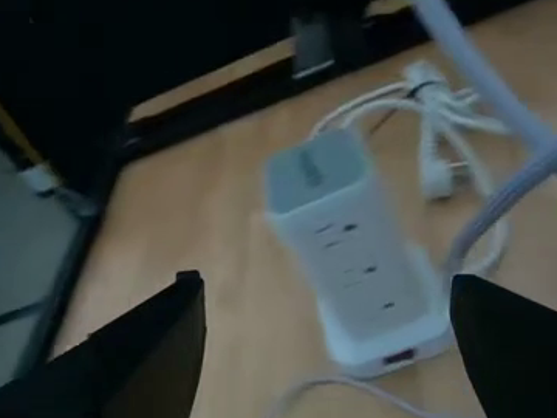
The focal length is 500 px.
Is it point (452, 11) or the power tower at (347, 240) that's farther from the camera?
Point (452, 11)

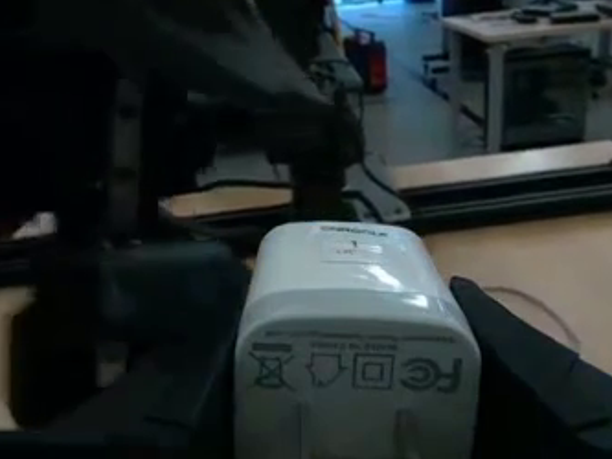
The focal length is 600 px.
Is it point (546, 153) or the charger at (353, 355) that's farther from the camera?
Point (546, 153)

